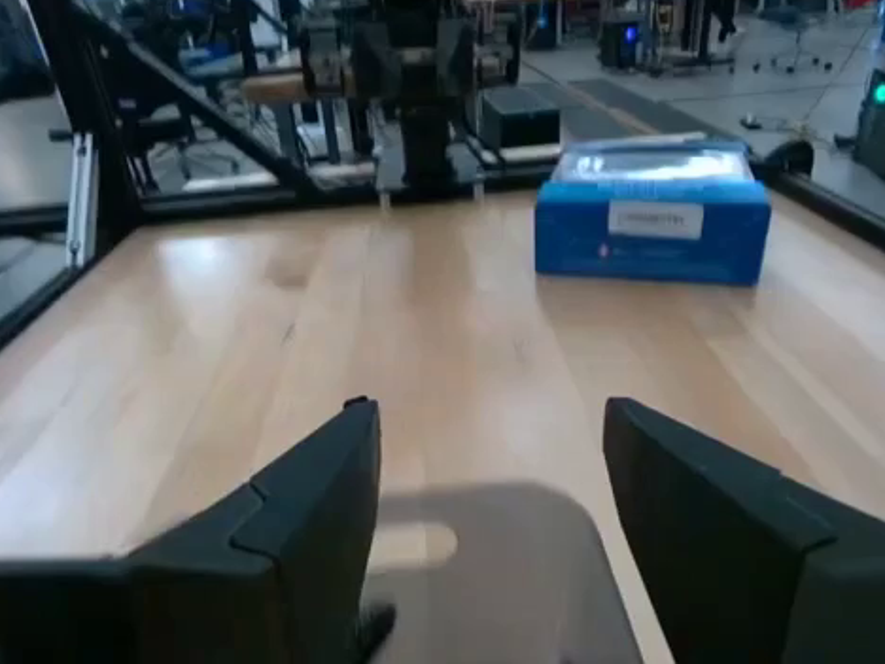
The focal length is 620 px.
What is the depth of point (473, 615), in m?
0.24
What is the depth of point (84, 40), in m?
0.60
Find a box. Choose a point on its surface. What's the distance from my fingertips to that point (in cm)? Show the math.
Where the fingertips would meet: at (503, 430), depth ≈ 10.9 cm
Box: at (649, 209), depth ≈ 45.3 cm
Ahead = object depth − fingertip depth = 45.3 − 10.9 = 34.4 cm
Right of the fingertips ≈ 14.1 cm
Down from the fingertips ≈ -10.5 cm
Straight-line distance = √(ahead² + right² + down²) = √(34.4² + 14.1² + (-10.5)²) = 38.6 cm
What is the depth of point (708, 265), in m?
0.46
